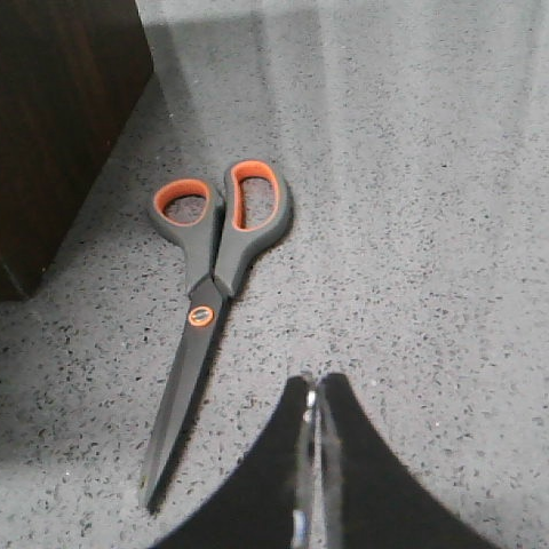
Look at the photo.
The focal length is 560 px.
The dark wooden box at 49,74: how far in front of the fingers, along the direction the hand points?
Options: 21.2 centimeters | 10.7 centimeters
21.2 centimeters
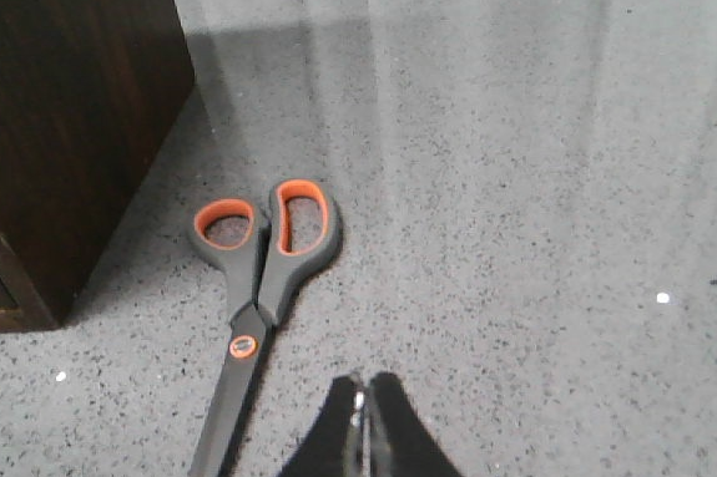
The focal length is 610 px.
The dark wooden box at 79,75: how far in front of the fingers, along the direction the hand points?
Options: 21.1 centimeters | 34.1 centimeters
21.1 centimeters
